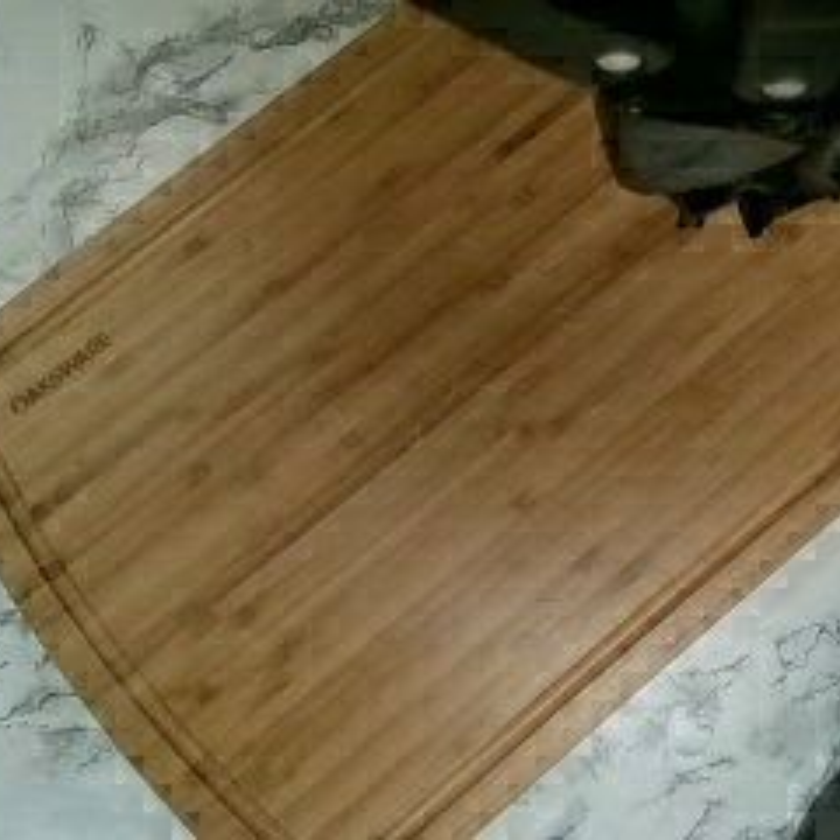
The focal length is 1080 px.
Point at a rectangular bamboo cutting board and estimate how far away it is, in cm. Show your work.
Pixel: (481, 456)
Endpoints: (258, 117), (689, 647)
Span in the image = sqrt((689 - 258)^2 + (647 - 117)^2) = 683 px
Actual span ≈ 29.4 cm
Distance from the camera = focal length * actual span / span in the image = 1080 * 29.4 / 683 = 46.5 cm
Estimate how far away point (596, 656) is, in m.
0.439
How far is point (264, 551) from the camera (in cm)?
44.3
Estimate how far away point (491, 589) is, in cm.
44.1
